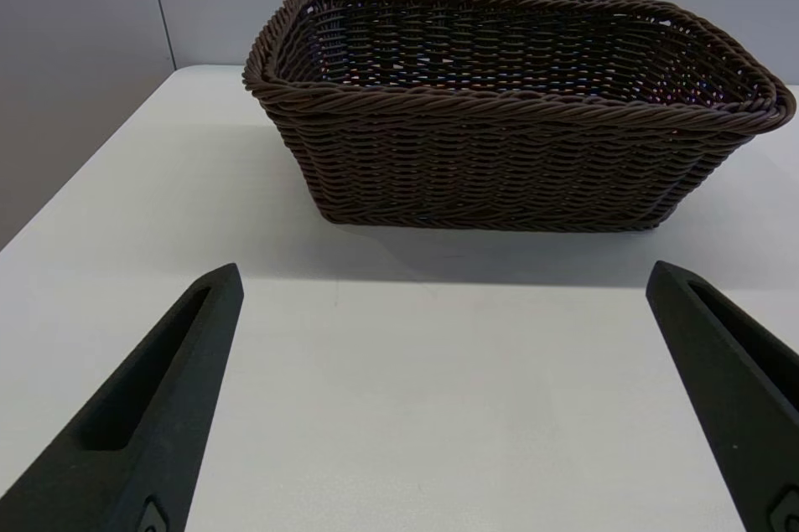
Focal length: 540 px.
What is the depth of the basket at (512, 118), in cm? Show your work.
Actual size: about 27.1 cm
Edge pixels: (266, 112), (795, 112)
Size in the image = 795 - 266 = 529 px
Distance from the camera = focal length * actual size / size in the image = 540 * 27.1 / 529 = 27.7 cm
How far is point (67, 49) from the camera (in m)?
0.574
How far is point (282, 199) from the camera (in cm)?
37.9
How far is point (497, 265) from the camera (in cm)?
32.7
